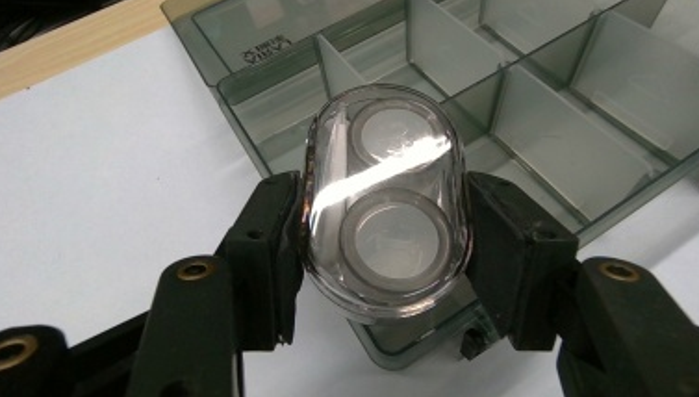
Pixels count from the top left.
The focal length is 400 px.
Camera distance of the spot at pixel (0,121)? 0.237 m
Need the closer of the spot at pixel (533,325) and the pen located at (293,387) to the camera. no pen in view
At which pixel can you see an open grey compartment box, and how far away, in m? (557,112), 0.139 m
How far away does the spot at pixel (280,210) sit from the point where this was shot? 0.084 m
